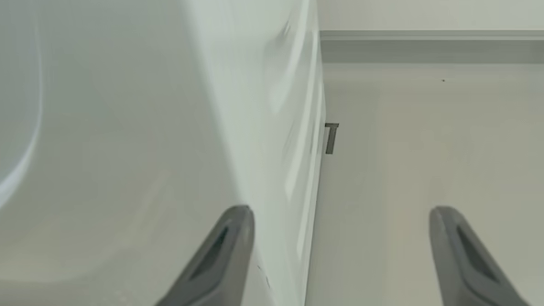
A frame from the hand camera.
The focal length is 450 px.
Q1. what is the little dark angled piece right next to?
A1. the edge of the glossy white object

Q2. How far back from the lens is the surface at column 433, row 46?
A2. ~0.950 m

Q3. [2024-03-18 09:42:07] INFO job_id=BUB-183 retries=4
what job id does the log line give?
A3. the job id in the log line is BUB-183.

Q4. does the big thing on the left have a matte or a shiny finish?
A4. it has a smooth, shiny finish with some soft reflections.

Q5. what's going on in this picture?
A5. it's a close-up of a big pale glossy object filling the left side, with a plain light grey surface on the right and two grey gripper fingers at the bottom.

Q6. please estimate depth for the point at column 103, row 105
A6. ~0.249 m

